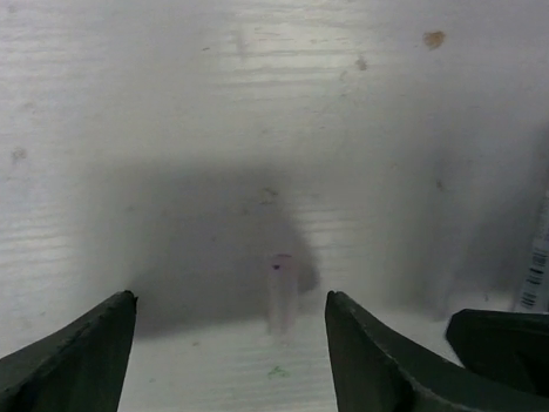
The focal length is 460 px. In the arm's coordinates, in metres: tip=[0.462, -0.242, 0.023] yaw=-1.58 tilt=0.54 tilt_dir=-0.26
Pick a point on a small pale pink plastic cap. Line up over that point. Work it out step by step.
Small pale pink plastic cap: at (280, 295)
Going straight down, the gripper lands at: (234, 291)
Error right in the image ≈ 0.016 m
Error up in the image ≈ -0.003 m
Image right, in the arm's axes = (cos(yaw), sin(yaw)) = (cos(-1.58), sin(-1.58)) = (-0.009, -1.000)
Image up, in the arm's axes = (-sin(yaw), cos(yaw)) = (1.000, -0.009)
Move = error right * image right + error up * image up = 0.016 * (-0.009, -1.000) + (-0.003) * (1.000, -0.009) = (-0.003, -0.016) m
Target = tip + move = (0.462, -0.242) + (-0.003, -0.016) = (0.459, -0.258) m
Length of the move = sqrt((-0.003)^2 + (-0.016)^2) = 0.016 m
Lined up before moving (within 0.02 m)? 0.016 < 0.02, so yes
